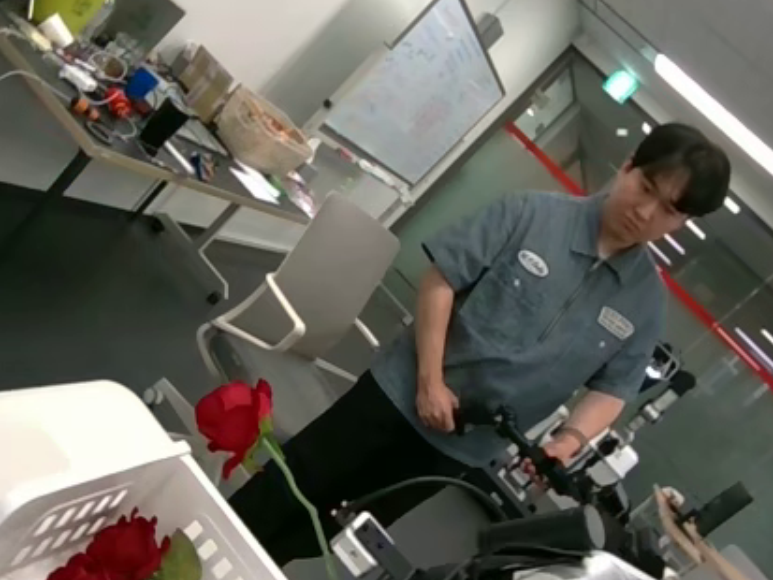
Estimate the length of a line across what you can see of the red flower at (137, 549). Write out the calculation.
Real span: about 6.0 cm
Endpoints: (107, 528), (157, 563)
Span in the image = sqrt((157 - 107)^2 + (563 - 528)^2) = 61 px
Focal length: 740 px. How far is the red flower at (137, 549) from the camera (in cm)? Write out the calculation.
Distance = focal length * real span / span in the image = 740 * 6.0 / 61 = 72.8 cm
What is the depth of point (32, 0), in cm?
216.1
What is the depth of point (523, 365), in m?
1.593
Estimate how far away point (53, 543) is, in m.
0.677
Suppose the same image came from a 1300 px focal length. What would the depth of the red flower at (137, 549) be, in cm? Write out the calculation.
Distance = focal length * real span / span in the image = 1300 * 6.0 / 61 = 127.9 cm
